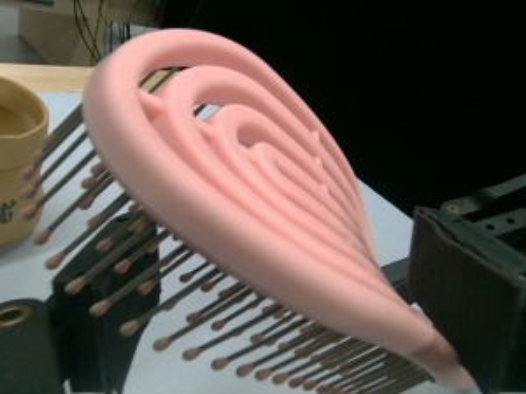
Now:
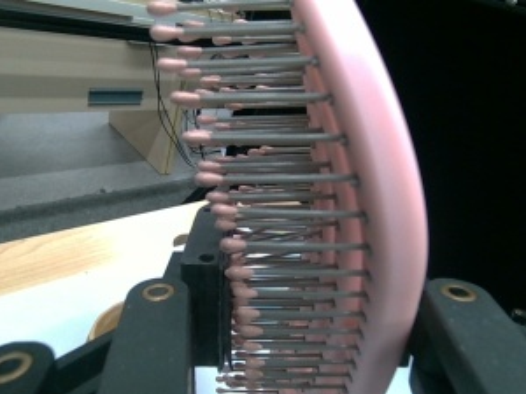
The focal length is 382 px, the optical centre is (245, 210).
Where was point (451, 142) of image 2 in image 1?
[384, 69]
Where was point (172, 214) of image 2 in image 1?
[62, 71]
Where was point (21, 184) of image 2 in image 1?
out of view
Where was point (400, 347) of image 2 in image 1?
on the gripper
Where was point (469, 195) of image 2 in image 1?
[396, 124]
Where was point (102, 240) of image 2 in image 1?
out of view
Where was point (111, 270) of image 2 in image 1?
out of view
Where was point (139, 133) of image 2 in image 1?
[54, 47]
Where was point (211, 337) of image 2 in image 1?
on the gripper
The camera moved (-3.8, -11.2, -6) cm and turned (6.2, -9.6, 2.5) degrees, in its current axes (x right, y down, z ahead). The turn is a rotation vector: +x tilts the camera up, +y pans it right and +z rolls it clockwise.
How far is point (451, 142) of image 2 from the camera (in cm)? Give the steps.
Same point in image 1: (384, 69)
Lens distortion: small
With the camera's turn undone = (384, 69) rotated by (-6.2, 9.6, -2.5) degrees = (449, 98)
Disparity in y = 98 − 142 = -44 px
Pixels from centre = 98 − 210 = -112 px
Depth = (focal length × move down − pixels from centre × move ahead) ÷ disparity = (382 × (-11.2) − (-112) × (-6)) ÷ (-44) = (-4278.4 − 672) ÷ (-44) = -4950.4 ÷ (-44) = 112.5 cm
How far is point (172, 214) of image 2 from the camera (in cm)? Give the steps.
Same point in image 1: (62, 71)
Lens distortion: small
With the camera's turn undone = (62, 71) rotated by (-6.2, 9.6, -2.5) degrees = (135, 129)
Disparity in y = 129 − 214 = -85 px
Pixels from centre = 129 − 210 = -81 px
Depth = (focal length × move down − pixels from centre × move ahead) ÷ disparity = (382 × (-11.2) − (-81) × (-6)) ÷ (-85) = (-4278.4 − 486) ÷ (-85) = -4764.4 ÷ (-85) = 56.1 cm
